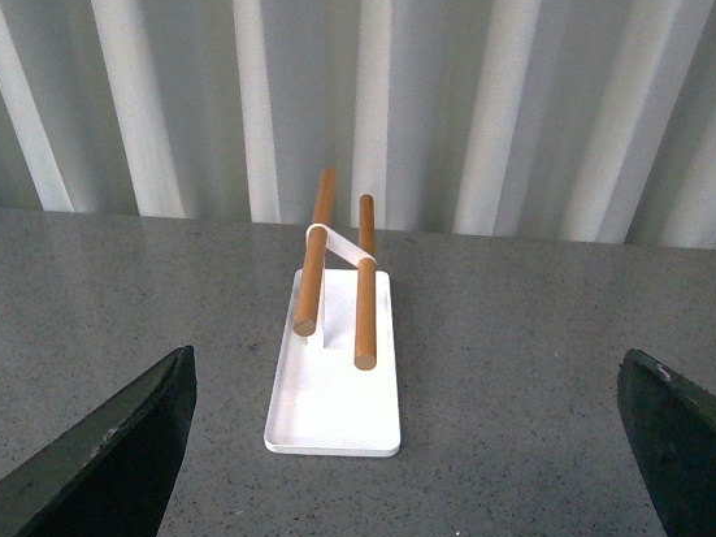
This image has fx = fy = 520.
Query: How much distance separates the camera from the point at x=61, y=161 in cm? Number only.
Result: 67.8
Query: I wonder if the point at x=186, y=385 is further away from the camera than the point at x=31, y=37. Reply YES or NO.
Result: NO
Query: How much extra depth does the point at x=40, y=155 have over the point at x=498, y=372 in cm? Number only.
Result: 18.2
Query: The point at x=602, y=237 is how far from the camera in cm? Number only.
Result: 71.5
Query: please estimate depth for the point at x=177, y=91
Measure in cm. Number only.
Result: 63.1
